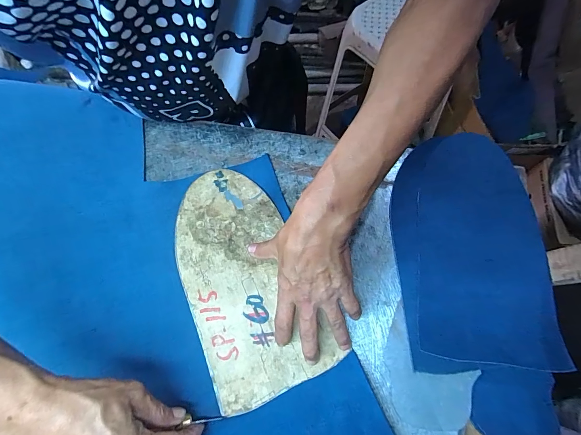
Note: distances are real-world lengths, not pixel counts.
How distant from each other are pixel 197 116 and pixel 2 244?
298 mm

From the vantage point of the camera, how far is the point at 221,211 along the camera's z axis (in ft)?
1.344

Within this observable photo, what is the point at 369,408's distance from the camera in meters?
0.321

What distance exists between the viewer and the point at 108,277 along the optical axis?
1.289 feet

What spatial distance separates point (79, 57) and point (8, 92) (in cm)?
25.2

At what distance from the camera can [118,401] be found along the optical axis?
264mm

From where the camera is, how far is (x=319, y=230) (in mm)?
277

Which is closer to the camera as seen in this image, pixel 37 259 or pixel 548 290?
pixel 548 290

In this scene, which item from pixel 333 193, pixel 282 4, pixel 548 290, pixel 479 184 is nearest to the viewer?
pixel 333 193

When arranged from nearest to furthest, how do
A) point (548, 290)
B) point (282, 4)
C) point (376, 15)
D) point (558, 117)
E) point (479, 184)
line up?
1. point (282, 4)
2. point (548, 290)
3. point (479, 184)
4. point (376, 15)
5. point (558, 117)

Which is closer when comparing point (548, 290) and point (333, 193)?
point (333, 193)

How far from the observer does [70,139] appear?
451 millimetres

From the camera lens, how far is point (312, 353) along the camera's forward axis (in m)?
0.328

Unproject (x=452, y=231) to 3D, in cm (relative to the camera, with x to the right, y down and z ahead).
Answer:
(20.7, 1.9, 38.7)

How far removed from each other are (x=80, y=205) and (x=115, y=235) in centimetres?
7.1

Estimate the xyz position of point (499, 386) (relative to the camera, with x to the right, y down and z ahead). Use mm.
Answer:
(223, 180, 316)

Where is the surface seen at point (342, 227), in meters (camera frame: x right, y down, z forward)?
(0.047, 0.009, 0.276)

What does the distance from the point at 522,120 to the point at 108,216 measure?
4.971 feet

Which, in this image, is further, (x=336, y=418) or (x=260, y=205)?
(x=260, y=205)

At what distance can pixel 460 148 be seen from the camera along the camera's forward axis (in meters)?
0.405

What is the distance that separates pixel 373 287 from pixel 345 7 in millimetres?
1559

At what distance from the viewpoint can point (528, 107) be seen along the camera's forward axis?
4.038 feet

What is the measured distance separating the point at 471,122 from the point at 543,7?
1.859 feet
